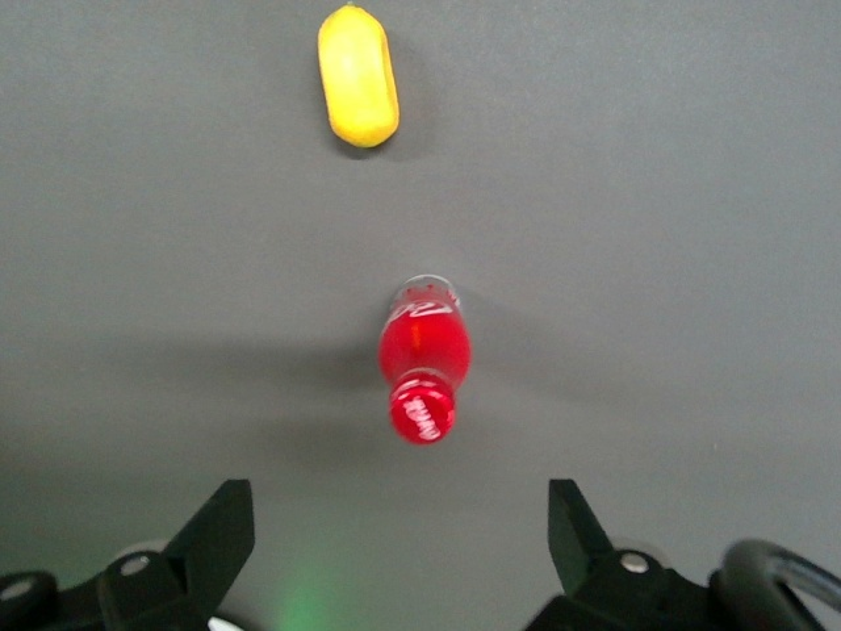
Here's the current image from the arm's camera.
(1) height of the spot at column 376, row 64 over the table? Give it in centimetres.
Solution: 4.4
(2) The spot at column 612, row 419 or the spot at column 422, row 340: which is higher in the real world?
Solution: spot at column 422, row 340
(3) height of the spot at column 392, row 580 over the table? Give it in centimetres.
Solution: 0.0
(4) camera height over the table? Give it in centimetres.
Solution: 37.3
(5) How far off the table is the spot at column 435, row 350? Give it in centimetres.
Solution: 14.1
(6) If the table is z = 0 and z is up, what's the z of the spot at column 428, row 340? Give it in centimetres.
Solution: 13.4
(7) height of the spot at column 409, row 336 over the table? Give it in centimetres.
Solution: 13.0
